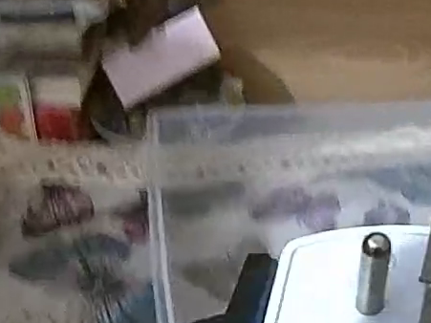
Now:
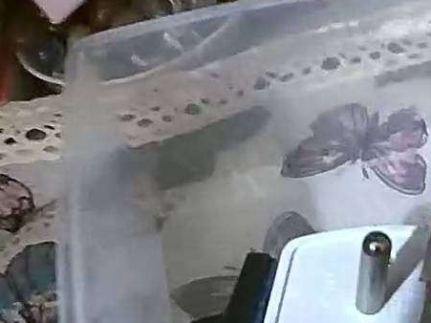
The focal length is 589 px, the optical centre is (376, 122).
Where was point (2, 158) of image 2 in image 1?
[77, 178]
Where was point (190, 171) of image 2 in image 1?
[194, 210]
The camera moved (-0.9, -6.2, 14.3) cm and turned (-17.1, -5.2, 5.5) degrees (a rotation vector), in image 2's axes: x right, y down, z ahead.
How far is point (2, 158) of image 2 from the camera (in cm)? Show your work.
In image 1: (77, 178)
Lens distortion: too large to triangulate
Depth ≈ 19.1 cm
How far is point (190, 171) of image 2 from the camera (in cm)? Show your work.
In image 1: (194, 210)
Lens distortion: too large to triangulate
Depth ≈ 21.9 cm
